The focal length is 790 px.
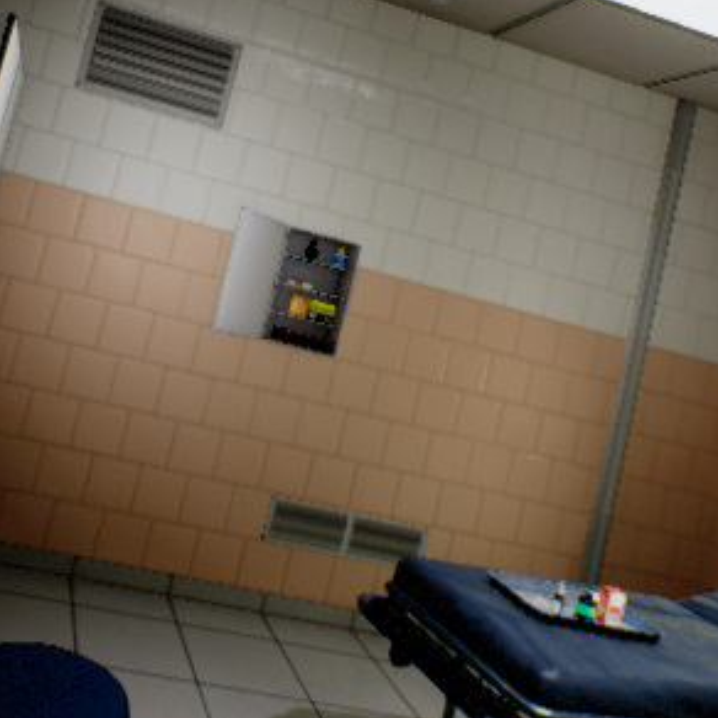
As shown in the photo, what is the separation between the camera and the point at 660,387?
5.11 meters

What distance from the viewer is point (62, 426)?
3.83 m

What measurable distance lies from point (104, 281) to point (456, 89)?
2204 mm

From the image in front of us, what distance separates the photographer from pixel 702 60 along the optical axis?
4247 millimetres

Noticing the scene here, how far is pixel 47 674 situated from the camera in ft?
6.37

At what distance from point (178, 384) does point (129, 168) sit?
114 centimetres

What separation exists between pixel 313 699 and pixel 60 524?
1396 millimetres

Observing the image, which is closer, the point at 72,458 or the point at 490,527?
the point at 72,458

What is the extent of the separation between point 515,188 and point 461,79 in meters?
0.68

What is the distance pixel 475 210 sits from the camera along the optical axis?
4.52 meters

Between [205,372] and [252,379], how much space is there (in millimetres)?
252

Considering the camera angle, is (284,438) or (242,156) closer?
(242,156)

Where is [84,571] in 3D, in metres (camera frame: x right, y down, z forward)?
(-1.37, 1.04, 3.96)

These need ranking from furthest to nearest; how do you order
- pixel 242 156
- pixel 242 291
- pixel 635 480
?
pixel 635 480
pixel 242 156
pixel 242 291

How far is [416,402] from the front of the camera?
4541 mm

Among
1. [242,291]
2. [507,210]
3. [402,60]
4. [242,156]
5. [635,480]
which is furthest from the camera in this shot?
[635,480]

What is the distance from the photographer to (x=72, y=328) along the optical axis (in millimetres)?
3771

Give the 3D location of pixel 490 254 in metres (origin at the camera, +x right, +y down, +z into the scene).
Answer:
(0.70, -0.61, 4.59)

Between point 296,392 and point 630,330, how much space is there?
2.00 meters

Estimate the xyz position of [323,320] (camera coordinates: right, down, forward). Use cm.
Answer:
(-20, -21, 415)

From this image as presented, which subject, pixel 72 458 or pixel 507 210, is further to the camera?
pixel 507 210

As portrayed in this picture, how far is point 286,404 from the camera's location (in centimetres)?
426

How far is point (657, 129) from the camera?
4890 mm
